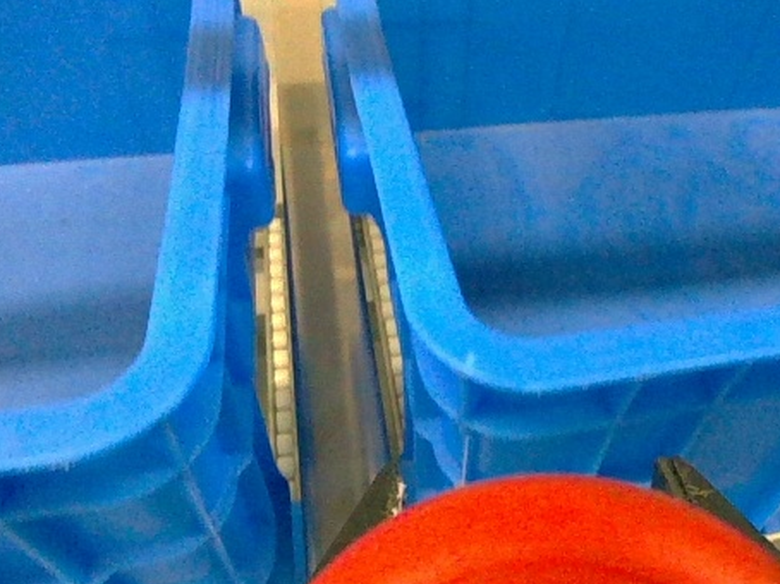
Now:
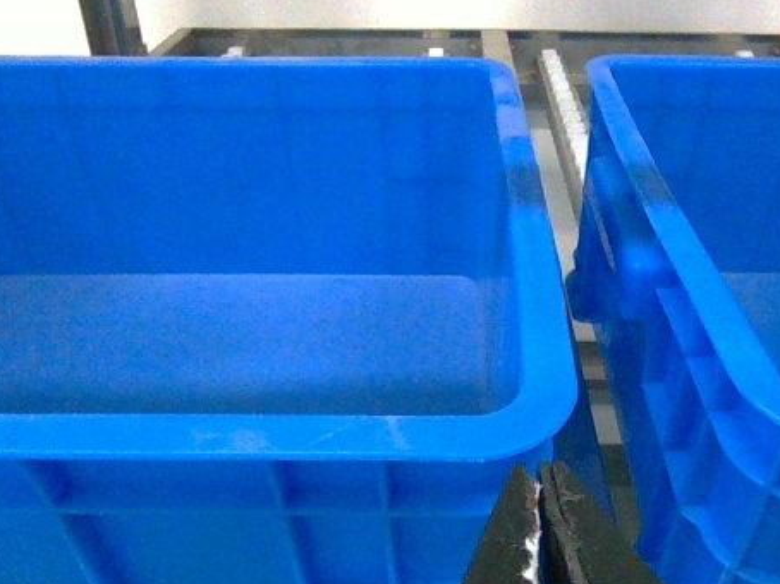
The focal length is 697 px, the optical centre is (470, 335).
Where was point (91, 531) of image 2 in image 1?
out of view
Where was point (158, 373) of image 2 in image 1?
out of view
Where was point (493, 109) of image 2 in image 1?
out of view
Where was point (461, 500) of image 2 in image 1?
[91, 490]
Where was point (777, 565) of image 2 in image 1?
hidden
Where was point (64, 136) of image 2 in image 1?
out of view
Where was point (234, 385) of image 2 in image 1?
out of view
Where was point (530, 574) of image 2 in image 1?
on the gripper
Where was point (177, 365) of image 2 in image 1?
out of view
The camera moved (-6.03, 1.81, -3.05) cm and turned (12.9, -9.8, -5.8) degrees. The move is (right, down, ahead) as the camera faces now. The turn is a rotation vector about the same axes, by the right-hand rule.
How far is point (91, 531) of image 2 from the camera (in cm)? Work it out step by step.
In image 1: out of view, so can't triangulate
Estimated depth ~ 19.5 cm
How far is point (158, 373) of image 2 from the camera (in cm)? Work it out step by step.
In image 1: out of view, so can't triangulate
Estimated depth ~ 44.2 cm
